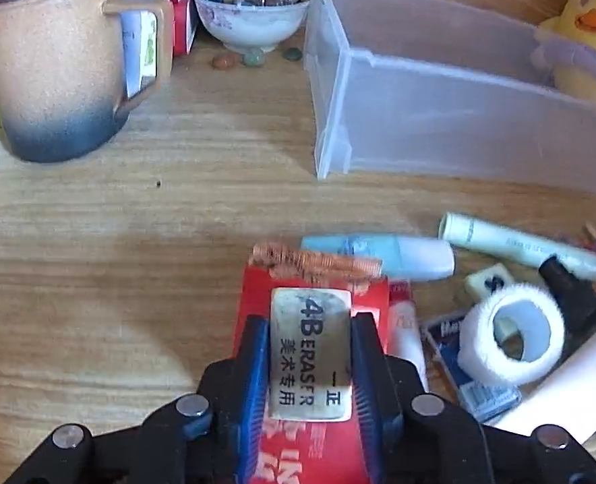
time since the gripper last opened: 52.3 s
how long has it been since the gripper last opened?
it's been 52.3 seconds since the gripper last opened.
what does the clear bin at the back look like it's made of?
plastic
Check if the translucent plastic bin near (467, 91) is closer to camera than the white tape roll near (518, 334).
No.
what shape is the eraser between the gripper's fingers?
a rectangle with rounded corners
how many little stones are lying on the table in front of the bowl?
three
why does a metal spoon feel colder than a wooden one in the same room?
metal conducts heat away from your hand faster than wood does.
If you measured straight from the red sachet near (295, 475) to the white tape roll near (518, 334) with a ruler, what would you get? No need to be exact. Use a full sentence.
The straight-line distance between the red sachet near (295, 475) and the white tape roll near (518, 334) is 0.11 m.
